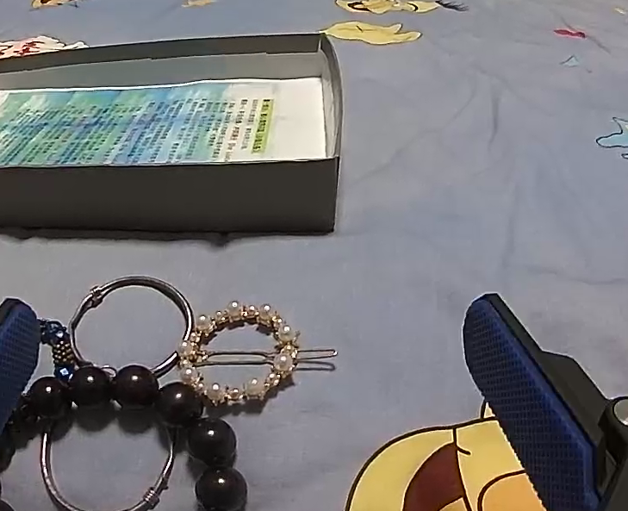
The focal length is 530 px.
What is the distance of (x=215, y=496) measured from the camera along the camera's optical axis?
5.31 inches

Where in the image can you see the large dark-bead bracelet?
[115,482]

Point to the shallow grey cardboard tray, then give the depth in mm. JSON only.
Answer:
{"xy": [98, 189], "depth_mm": 214}

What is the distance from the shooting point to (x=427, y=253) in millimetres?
216

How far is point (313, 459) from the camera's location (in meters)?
0.148

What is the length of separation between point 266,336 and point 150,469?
0.060 metres

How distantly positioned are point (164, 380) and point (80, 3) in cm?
66.1

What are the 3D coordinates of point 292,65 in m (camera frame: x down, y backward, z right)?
(-0.137, -0.365, -0.014)

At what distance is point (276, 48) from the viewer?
35.9 centimetres

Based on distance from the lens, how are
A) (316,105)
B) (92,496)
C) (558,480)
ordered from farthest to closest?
(316,105)
(92,496)
(558,480)

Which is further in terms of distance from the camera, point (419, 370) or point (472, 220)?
point (472, 220)

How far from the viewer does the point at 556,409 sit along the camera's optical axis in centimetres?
7.9

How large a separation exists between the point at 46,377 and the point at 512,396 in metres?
0.149

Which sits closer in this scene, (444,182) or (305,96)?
(444,182)

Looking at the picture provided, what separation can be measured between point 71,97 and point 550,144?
34.2 cm

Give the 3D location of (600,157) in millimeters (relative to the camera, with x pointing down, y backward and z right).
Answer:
(-50, -281, 172)

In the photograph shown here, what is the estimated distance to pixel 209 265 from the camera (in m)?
0.213

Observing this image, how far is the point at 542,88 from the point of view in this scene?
1.184ft

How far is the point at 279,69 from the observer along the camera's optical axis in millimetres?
367
